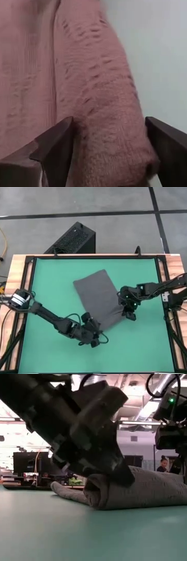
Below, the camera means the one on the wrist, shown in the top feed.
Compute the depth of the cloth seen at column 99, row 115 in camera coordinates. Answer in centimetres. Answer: Roughly 9.8 centimetres.
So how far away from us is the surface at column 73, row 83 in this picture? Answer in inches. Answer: Roughly 4.6 inches.
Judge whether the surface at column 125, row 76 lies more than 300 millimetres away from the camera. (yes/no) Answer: No.
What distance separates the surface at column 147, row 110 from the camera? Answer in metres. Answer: Roughly 0.168 metres.
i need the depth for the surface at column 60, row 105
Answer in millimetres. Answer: Roughly 119 millimetres.
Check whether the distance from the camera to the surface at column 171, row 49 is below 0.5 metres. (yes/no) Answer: Yes.
